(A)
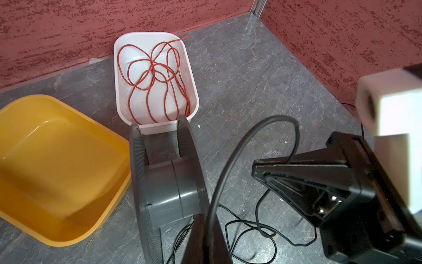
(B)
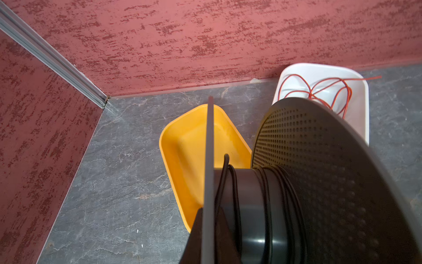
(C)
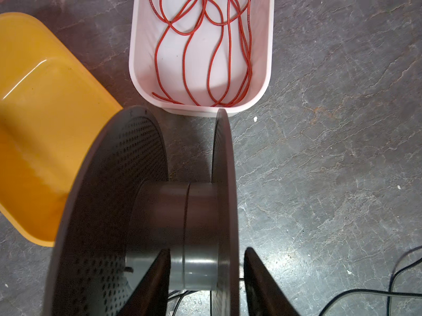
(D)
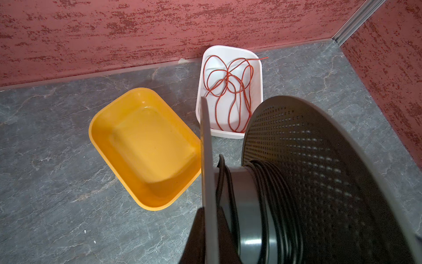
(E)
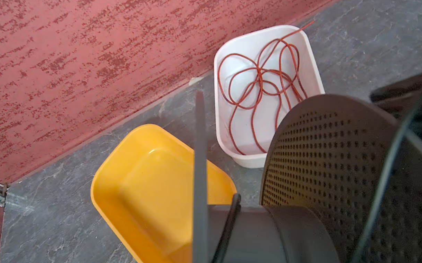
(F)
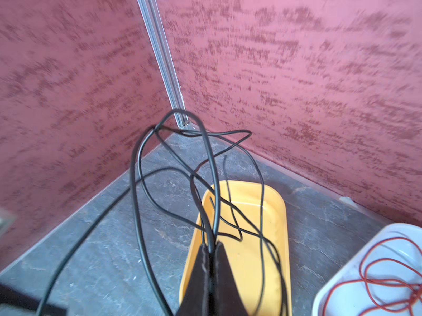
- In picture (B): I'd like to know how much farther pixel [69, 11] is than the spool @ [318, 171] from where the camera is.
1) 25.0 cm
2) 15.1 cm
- 1
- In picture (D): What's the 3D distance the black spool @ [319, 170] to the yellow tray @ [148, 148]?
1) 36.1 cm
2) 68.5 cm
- 1
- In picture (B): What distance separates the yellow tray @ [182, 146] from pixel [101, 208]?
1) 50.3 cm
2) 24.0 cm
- 2
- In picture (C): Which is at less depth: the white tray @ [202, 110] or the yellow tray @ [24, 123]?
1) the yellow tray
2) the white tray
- 2
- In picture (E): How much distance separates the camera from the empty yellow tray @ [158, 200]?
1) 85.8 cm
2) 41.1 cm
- 2
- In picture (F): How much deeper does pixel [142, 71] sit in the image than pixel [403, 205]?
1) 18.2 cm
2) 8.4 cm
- 1
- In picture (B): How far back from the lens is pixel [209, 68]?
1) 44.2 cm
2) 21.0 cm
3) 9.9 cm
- 1
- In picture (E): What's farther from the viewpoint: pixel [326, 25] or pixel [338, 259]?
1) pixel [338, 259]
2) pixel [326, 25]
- 2
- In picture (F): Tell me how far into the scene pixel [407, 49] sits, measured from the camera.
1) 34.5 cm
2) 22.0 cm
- 2
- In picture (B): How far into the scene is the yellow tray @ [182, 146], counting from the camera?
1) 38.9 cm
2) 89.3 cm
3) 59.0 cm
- 1
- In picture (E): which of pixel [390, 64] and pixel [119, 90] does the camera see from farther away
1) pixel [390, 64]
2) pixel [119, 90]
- 2
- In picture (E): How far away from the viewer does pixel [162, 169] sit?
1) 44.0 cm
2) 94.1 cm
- 1
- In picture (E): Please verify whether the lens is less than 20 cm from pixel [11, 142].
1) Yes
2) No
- 2
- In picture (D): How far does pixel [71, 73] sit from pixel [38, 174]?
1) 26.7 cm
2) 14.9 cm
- 1
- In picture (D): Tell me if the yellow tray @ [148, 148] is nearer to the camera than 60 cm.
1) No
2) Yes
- 2
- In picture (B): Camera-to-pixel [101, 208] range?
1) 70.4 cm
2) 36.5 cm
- 2
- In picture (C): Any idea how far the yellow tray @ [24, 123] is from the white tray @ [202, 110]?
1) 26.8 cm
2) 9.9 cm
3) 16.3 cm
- 1
